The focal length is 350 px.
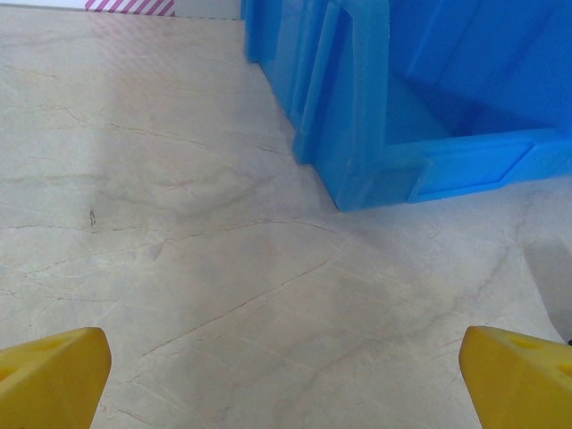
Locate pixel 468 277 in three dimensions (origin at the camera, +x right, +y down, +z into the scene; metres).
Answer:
(0.107, 0.035, 0.198)

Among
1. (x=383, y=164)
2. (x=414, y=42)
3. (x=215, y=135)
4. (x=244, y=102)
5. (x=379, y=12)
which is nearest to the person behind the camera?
(x=379, y=12)

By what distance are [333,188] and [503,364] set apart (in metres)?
0.146

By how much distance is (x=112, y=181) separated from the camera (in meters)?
0.205

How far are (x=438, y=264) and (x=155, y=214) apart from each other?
16.2 centimetres

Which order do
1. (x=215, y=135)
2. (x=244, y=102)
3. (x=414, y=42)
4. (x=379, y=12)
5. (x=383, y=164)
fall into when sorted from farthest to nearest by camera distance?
(x=414, y=42) → (x=244, y=102) → (x=215, y=135) → (x=383, y=164) → (x=379, y=12)

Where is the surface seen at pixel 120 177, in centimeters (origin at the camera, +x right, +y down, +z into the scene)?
(-9.6, -2.3, 20.8)

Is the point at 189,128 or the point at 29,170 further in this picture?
the point at 189,128

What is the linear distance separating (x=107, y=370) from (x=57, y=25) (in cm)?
34.3

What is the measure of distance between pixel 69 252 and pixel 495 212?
0.260 m

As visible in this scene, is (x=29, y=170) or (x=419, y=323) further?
(x=29, y=170)

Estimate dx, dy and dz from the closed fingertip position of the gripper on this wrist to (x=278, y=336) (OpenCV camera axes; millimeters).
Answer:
(-2, 20, 68)

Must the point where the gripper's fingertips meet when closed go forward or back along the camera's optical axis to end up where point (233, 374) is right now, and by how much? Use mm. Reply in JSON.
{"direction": "forward", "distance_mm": 55}

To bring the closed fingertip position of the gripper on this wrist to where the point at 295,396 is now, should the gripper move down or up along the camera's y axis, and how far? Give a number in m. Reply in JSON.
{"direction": "down", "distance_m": 0.040}

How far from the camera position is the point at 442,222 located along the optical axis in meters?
0.223

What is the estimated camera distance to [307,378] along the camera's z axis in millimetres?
151

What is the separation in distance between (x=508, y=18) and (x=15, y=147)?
323mm

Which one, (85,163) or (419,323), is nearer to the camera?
(419,323)

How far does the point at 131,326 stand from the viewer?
0.154 metres

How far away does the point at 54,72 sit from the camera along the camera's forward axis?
0.266 meters

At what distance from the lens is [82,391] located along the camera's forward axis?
0.082 metres

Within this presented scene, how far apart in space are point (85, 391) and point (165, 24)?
35.5 centimetres

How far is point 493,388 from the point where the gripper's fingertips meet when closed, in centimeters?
5.0

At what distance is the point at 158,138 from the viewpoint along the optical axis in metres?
0.234

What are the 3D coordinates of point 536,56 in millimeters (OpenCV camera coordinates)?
(161, -100, 219)

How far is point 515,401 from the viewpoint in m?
0.073

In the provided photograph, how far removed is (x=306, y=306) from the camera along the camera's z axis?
0.565 ft
